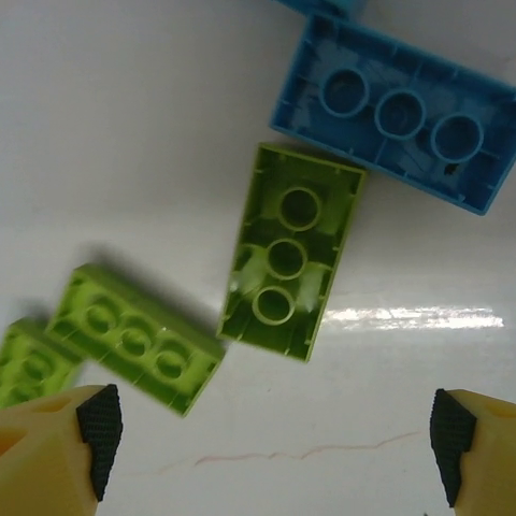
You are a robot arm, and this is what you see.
Q: In image coordinates where x increases rightward, what sign, positive or negative, does the horizontal displacement from the upside-down green brick at 292,253 to the upside-down blue brick at 410,113 have?
A: positive
Q: If I want a cropped picture showing the upside-down green brick at 292,253 without the upside-down blue brick at 410,113, should I cut from the right or left side?
A: right
